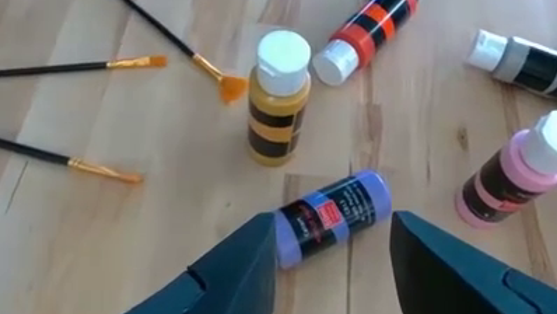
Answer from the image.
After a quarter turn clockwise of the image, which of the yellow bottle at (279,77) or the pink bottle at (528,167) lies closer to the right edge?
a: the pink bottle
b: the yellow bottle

b

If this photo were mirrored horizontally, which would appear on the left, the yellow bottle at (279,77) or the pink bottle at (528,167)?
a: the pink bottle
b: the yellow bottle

a

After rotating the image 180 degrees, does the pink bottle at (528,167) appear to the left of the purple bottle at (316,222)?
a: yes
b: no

a

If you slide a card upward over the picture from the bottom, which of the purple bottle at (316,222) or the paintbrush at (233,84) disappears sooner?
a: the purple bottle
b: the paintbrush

a

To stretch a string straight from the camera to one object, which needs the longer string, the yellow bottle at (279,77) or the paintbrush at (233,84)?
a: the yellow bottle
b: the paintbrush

b

